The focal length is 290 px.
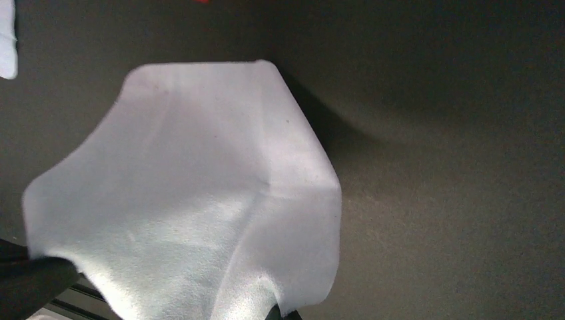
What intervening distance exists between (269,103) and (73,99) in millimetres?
136

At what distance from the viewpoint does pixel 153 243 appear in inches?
4.43

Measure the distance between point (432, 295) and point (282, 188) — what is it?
0.107 metres

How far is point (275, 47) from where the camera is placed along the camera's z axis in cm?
14.1

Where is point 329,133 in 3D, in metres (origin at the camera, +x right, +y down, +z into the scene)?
(0.026, -0.014, 0.147)

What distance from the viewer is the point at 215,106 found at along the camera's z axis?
6.00 inches

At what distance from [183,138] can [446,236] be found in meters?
0.144

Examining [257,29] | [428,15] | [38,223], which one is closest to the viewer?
[38,223]

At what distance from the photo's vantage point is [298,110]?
0.141m

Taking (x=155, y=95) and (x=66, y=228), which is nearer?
(x=66, y=228)

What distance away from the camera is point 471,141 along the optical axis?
5.13 inches

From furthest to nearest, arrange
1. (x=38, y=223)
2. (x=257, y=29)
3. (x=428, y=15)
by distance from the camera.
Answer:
(x=257, y=29), (x=428, y=15), (x=38, y=223)

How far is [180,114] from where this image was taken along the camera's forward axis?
0.155m

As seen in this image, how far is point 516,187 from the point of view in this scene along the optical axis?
0.131 m

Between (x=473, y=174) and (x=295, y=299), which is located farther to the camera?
(x=473, y=174)

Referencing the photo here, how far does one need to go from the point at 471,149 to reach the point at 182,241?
13.3 cm

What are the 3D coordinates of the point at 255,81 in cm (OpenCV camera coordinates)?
(-1.2, -4.0, 14.5)

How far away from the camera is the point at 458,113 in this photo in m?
0.128

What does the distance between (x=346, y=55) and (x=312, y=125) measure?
37 mm

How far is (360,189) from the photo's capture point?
15.2 cm

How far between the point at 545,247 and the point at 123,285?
18.6cm

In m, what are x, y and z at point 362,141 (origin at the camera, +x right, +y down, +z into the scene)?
(0.041, -0.010, 0.144)

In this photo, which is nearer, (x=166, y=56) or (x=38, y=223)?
(x=38, y=223)
